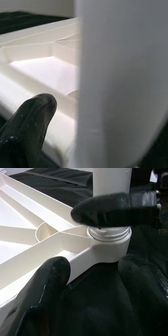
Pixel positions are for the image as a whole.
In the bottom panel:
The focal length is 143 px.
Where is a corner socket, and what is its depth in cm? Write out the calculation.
Pixel: (110, 238)
Edges: (88, 234), (127, 234)
Apparent size = 127 - 88 = 39 px
Real size ≈ 4.5 cm
Distance = focal length · real size / apparent size = 143 · 4.5 / 39 = 16.5 cm
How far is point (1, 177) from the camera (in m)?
0.431
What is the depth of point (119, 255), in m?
0.176
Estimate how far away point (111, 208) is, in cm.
9.4
